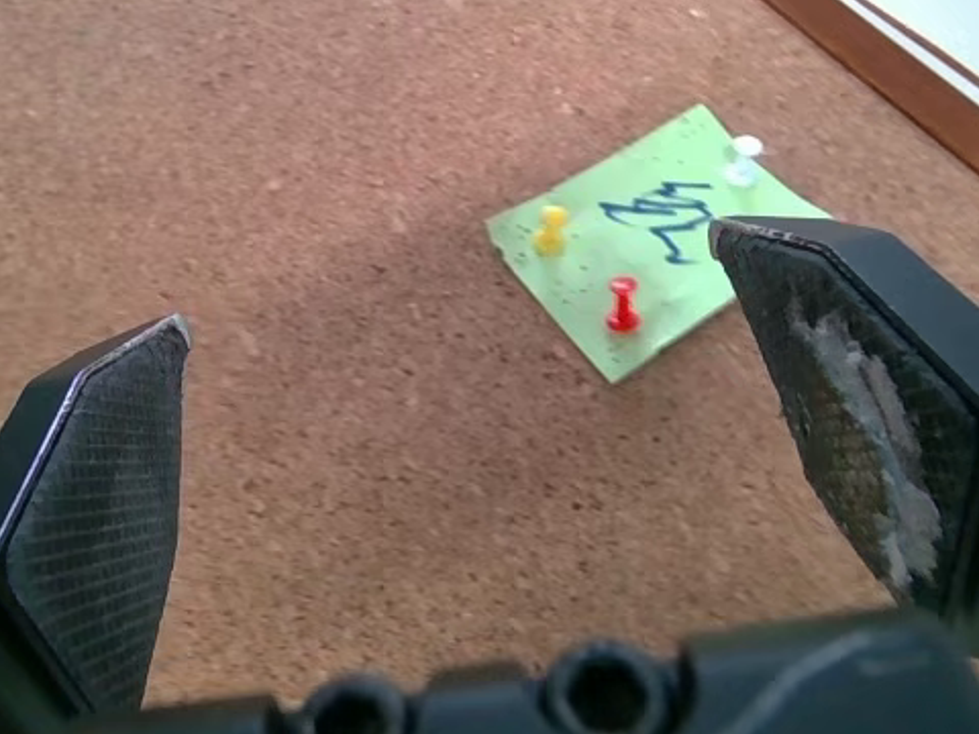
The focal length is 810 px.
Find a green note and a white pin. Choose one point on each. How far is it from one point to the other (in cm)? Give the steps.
Green note: pixel (643, 206), depth ≈ 21.9 cm
White pin: pixel (743, 170), depth ≈ 22.6 cm
Offset in the image plane ≈ 3.3 cm
Depth offset = 22.6 − 21.9 = 0.7 cm
Total distance = √(offset in the image plane² + depth offset²) = √(3.3² + 0.7²) = 3.4 cm
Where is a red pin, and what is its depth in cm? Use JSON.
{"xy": [621, 319], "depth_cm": 20.1}
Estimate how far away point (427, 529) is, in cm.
17.6
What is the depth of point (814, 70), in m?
0.248
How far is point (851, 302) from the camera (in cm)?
7.2
